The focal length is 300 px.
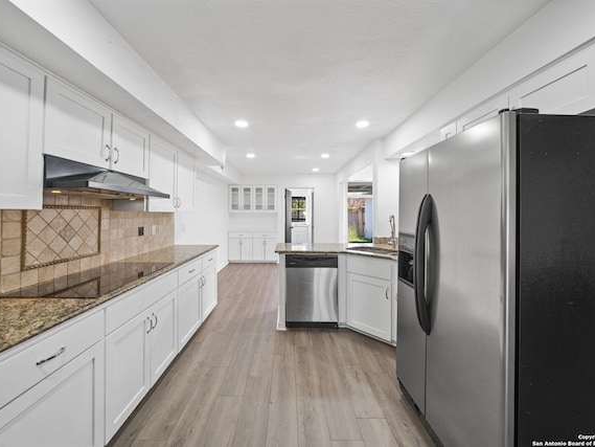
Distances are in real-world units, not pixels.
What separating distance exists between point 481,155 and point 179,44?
74.6 inches

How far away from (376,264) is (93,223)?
2583 millimetres

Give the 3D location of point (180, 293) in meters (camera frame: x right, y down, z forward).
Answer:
(-1.04, 0.62, 2.61)

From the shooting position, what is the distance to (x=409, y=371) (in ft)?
6.46

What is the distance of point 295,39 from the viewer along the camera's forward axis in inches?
74.1

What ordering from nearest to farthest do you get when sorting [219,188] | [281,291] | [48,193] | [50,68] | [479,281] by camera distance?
[479,281]
[50,68]
[48,193]
[281,291]
[219,188]

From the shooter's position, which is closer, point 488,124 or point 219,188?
point 488,124

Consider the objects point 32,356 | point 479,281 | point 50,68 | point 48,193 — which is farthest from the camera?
point 48,193

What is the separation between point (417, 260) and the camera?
1.68 m

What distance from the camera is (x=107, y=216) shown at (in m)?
2.56

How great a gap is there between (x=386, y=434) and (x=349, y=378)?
63 cm

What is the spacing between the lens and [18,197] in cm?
136

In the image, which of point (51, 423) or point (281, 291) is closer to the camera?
point (51, 423)

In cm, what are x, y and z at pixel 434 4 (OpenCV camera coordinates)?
(72, -115, 161)

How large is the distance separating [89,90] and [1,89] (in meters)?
0.62

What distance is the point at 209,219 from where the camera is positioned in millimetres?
6209

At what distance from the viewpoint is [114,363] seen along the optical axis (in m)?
1.59

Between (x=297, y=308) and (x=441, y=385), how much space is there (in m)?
2.00

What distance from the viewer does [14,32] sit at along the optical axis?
1.25 meters

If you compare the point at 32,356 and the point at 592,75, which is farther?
the point at 592,75

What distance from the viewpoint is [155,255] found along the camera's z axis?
9.97 ft

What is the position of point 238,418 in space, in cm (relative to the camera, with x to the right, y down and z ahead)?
(-38, 124, 189)

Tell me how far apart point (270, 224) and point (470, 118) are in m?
6.12
